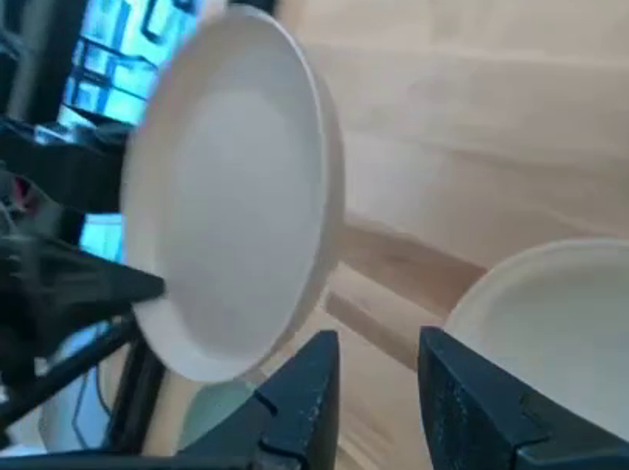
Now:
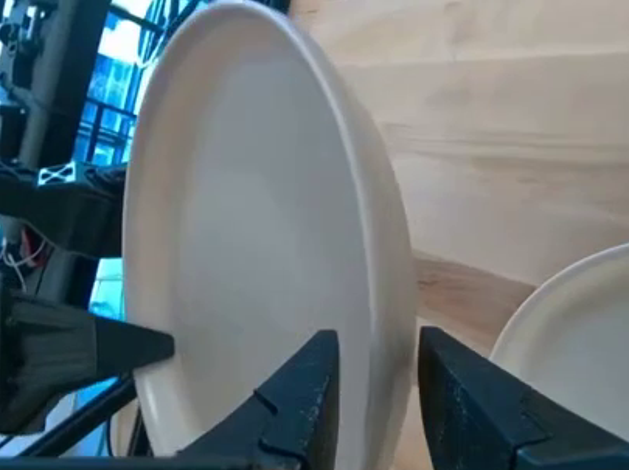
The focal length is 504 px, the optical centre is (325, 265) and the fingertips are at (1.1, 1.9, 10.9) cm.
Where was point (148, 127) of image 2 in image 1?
[152, 113]
